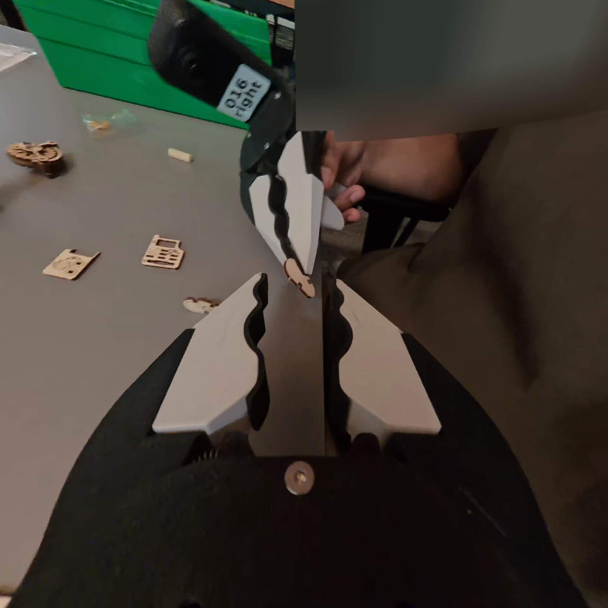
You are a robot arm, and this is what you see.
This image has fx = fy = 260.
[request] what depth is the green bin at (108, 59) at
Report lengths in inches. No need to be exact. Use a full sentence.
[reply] Relative to the camera, the green bin at (108, 59) sits at a depth of 13 inches.
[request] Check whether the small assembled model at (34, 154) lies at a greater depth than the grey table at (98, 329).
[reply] Yes
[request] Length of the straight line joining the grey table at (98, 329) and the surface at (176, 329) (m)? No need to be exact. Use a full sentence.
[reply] Measured point to point, the grey table at (98, 329) and the surface at (176, 329) are 0.05 meters apart.
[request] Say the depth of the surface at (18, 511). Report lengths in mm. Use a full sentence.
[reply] Looking through the camera, the surface at (18, 511) is about 117 millimeters away.
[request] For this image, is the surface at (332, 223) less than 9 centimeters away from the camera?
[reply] No
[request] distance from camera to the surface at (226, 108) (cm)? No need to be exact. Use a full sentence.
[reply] From the lens, the surface at (226, 108) is about 21 centimeters away.
